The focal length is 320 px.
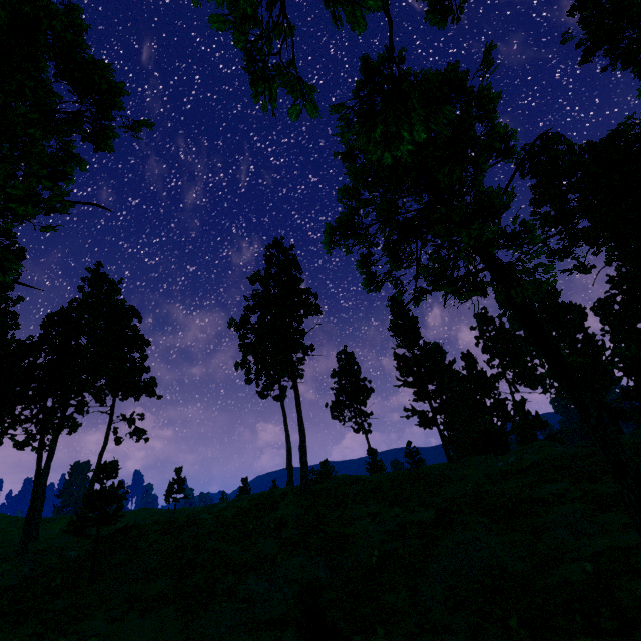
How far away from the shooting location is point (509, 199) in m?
7.33

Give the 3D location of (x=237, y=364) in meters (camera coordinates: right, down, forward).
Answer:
(-11.84, 6.24, 45.94)

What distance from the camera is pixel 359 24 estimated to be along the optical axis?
112 inches

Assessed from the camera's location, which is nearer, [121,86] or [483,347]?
[121,86]

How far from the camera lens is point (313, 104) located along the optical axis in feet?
11.7

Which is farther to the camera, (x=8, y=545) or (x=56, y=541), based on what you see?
(x=8, y=545)

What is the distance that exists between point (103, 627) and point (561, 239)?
53.7 m

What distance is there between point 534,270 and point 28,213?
10773mm

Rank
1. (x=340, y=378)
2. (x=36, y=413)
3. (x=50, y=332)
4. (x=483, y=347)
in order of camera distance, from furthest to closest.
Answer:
1. (x=483, y=347)
2. (x=340, y=378)
3. (x=50, y=332)
4. (x=36, y=413)

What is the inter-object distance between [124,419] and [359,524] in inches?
1074

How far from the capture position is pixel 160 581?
1805cm

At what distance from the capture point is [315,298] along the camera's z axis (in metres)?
40.8

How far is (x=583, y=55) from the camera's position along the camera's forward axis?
90.9ft

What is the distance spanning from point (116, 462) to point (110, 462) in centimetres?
52

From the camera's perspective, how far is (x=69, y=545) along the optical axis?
26.3 metres

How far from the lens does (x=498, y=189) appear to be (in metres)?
7.29

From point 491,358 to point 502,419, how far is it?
10.4 metres

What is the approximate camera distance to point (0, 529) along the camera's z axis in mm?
41375

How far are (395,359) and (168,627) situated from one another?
37.9 metres

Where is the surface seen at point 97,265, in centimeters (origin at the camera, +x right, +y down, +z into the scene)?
(-3470, -850, 4991)

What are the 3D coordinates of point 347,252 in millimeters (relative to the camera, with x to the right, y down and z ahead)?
(1154, -2940, 13938)

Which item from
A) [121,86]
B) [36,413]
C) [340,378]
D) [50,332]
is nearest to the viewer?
[121,86]
